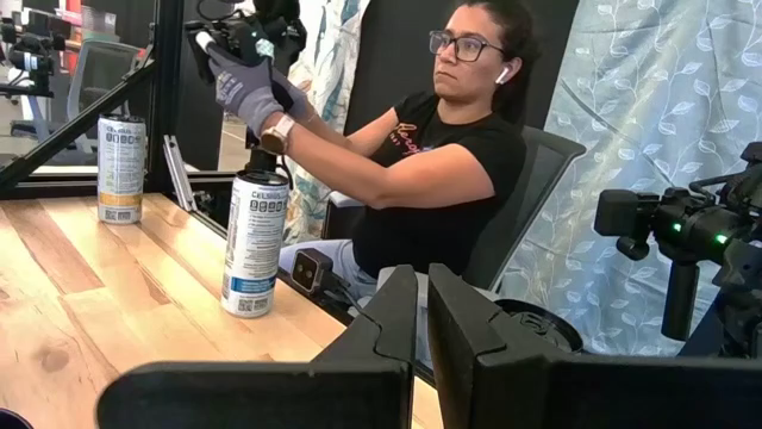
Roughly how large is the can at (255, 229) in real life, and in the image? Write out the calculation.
Actual size ≈ 16.3 cm
Edge pixels: (245, 317), (263, 172)
Size in the image = √((263 - 245)² + (317 - 172)²) = 146 px
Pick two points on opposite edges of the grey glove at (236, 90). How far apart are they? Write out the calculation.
Actual size ≈ 6.5 cm
Edge pixels: (217, 96), (271, 81)
Size in the image = √((271 - 217)² + (96 - 81)²) = 56 px
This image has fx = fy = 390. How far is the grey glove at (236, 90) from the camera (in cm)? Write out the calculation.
Distance from the camera = focal length × actual size / size in the image = 390 × 6.5 / 56 = 45.3 cm
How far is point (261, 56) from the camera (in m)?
0.449
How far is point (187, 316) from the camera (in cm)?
41.2
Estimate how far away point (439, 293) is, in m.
0.085
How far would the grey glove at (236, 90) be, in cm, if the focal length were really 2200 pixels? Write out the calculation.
Distance from the camera = focal length × actual size / size in the image = 2200 × 6.5 / 56 = 255.4 cm
